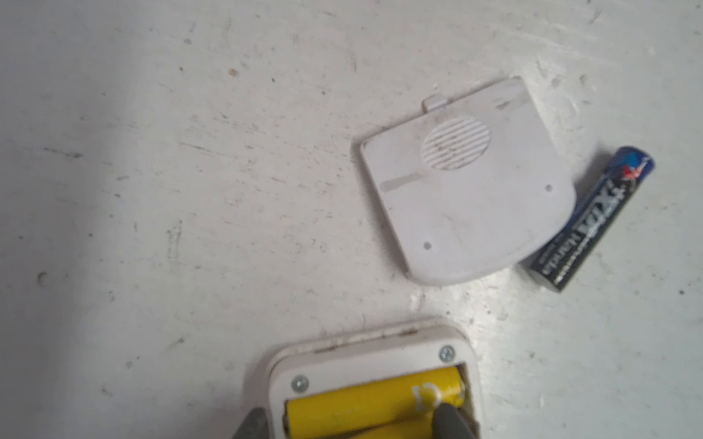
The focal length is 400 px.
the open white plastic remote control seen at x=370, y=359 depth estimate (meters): 0.095
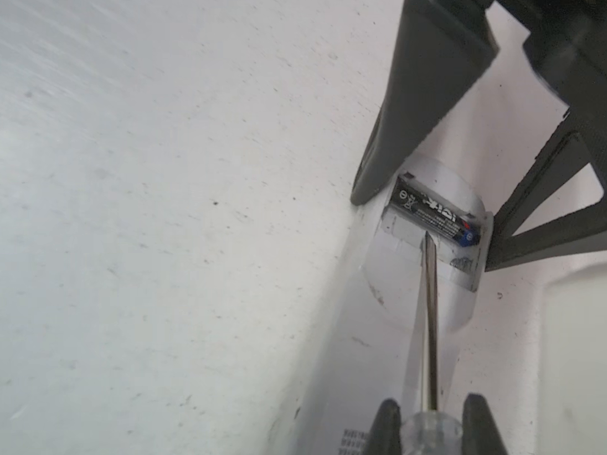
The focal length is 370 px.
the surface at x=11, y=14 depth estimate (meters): 0.122
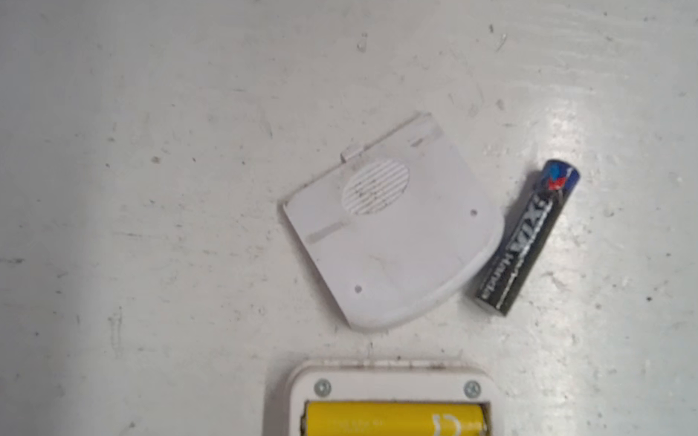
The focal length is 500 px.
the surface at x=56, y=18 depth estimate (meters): 0.140
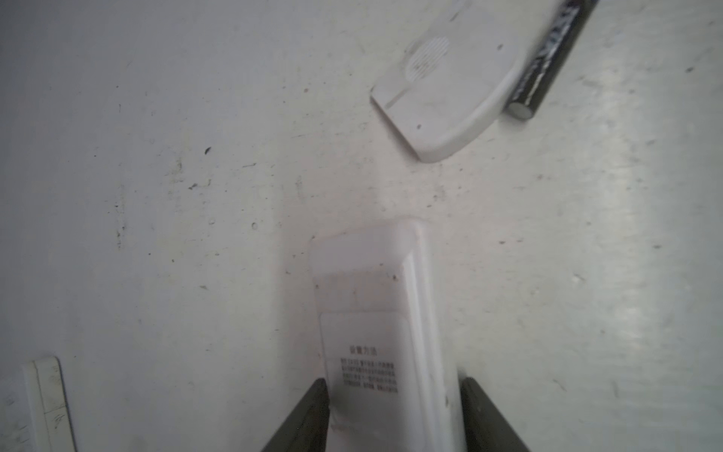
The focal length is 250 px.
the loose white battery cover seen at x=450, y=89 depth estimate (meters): 0.093
